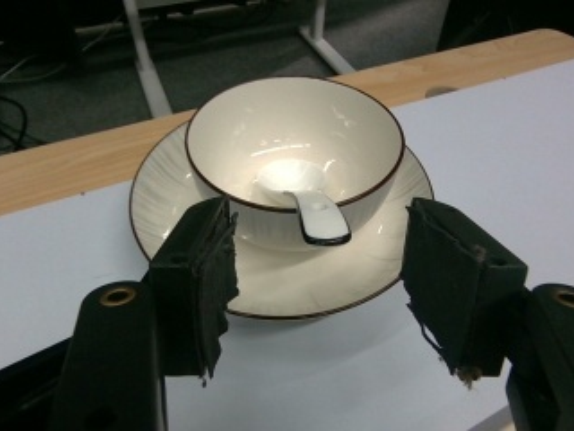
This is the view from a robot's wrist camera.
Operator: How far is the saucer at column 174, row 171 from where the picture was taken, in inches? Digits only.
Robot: 10.0
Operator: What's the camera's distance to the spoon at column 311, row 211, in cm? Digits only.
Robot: 14.8
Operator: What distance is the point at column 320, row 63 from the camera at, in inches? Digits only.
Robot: 64.7
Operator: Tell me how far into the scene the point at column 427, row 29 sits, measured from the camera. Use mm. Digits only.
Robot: 1826
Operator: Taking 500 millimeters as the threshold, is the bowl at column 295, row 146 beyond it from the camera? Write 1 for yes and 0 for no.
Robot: 0
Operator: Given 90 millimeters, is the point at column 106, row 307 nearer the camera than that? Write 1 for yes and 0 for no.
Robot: 1
